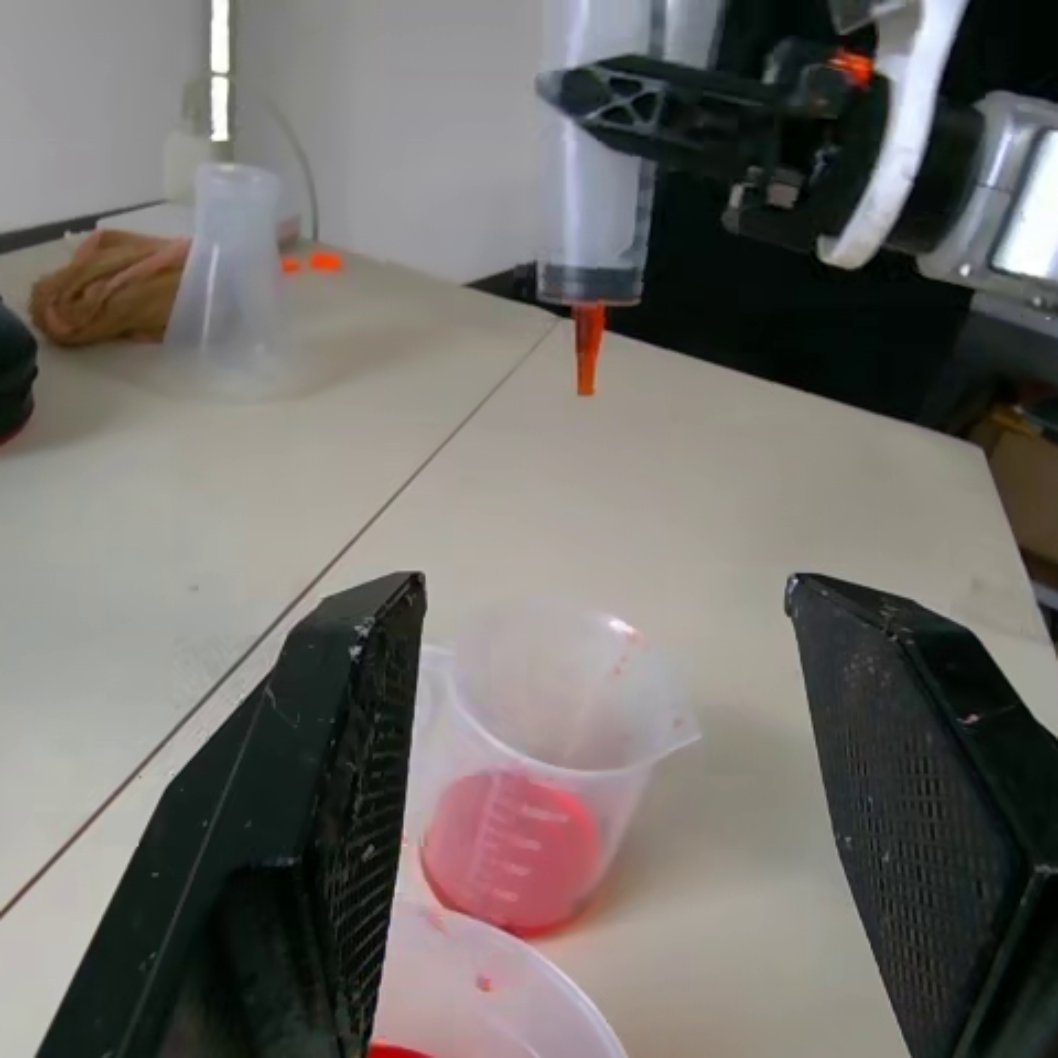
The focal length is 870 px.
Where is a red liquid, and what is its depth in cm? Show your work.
Location: (514, 849)
Edge pixels: (432, 820), (592, 884)
Size in the image = sqrt((592 - 432)^2 + (884 - 820)^2) = 172 px
Real size ≈ 5.6 cm
Distance = focal length * real size / size in the image = 870 * 5.6 / 172 = 28.3 cm
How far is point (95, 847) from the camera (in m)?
0.28
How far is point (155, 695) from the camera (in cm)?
33.3
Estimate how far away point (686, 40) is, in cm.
24.3
